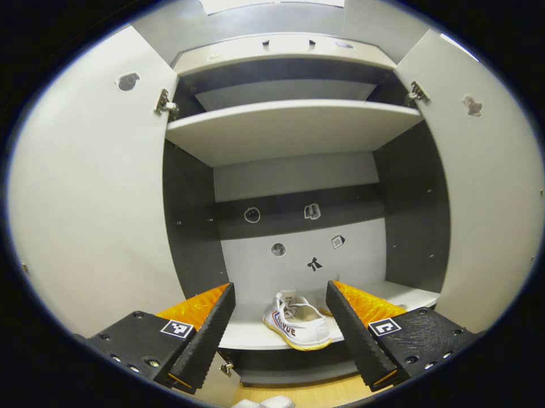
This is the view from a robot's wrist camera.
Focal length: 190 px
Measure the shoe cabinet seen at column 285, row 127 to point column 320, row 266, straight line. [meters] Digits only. 0.429
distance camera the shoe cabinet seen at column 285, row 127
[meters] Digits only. 0.340
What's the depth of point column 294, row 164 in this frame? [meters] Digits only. 0.506
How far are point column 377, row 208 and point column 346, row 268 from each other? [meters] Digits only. 0.236
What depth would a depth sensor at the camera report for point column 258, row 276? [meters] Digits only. 0.484
